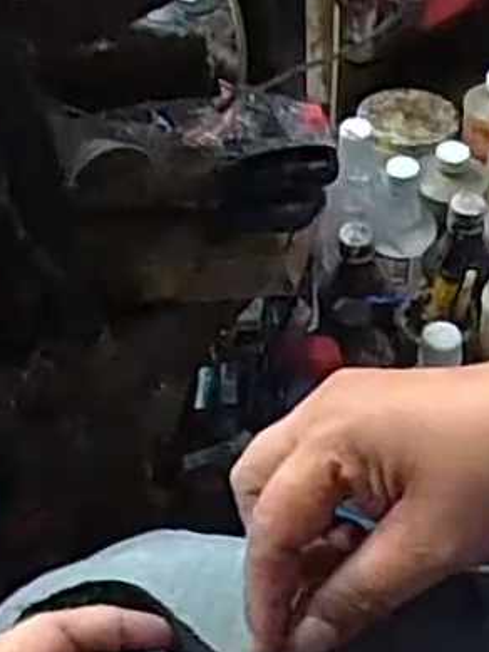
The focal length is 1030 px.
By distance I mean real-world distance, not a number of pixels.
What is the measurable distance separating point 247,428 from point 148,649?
525mm

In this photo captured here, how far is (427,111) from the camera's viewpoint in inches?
42.61

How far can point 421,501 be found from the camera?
0.994ft

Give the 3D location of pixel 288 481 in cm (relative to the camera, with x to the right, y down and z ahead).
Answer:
(1.4, 4.7, 31.2)

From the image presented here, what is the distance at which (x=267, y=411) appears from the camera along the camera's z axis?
0.854 metres

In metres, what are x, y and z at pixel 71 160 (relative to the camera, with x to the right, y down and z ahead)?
(-0.111, -0.108, 0.688)

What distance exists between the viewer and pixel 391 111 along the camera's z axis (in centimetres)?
108.3

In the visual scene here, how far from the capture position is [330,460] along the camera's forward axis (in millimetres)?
308

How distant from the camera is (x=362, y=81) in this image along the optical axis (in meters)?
1.227

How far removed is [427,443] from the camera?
0.306 meters

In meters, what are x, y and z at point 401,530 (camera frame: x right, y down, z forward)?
(0.047, 0.061, 0.305)

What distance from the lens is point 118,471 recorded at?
0.819 meters

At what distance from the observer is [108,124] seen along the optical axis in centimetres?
70.5

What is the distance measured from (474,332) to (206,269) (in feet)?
0.998

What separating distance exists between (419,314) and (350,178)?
5.35 inches

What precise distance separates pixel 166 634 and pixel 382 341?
20.12 inches
